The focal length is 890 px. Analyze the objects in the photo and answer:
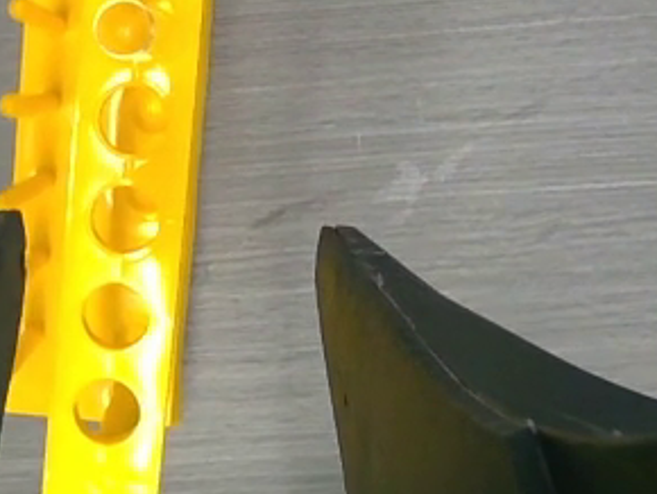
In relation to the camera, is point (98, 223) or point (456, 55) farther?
point (456, 55)

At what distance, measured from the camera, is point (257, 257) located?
1.244 ft

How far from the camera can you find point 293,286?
0.383 metres

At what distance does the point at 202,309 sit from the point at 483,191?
12.8 cm

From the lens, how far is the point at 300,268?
1.254 ft

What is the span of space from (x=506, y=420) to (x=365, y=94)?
0.309m

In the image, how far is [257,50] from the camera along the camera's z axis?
14.28 inches

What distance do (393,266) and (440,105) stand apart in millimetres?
261

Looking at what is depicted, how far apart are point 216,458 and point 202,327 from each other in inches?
2.29

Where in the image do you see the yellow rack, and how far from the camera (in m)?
(123, 205), 0.280 m

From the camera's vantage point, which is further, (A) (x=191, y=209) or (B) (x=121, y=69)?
(A) (x=191, y=209)

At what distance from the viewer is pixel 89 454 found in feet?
0.954

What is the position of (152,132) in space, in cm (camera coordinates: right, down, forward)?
(-5.5, -3.6, 27.5)

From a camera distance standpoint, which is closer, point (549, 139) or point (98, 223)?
point (98, 223)

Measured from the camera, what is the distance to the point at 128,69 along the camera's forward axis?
0.269 metres

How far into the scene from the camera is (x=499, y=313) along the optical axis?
1.296 feet

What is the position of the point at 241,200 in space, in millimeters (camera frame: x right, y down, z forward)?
(-37, -20, 374)

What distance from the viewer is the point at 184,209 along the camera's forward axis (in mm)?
281
